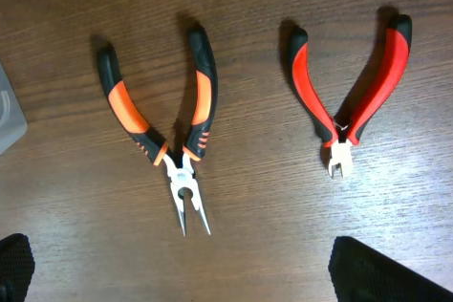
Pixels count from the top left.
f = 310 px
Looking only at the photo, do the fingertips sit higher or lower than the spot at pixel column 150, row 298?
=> The fingertips are higher in the photo.
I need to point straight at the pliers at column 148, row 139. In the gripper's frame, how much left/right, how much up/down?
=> You'd move 2.4 cm left and 2.2 cm down.
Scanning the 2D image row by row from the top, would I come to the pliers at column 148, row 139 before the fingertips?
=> Yes.
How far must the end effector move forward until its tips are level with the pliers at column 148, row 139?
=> Roughly 13.0 cm ahead of the tips.
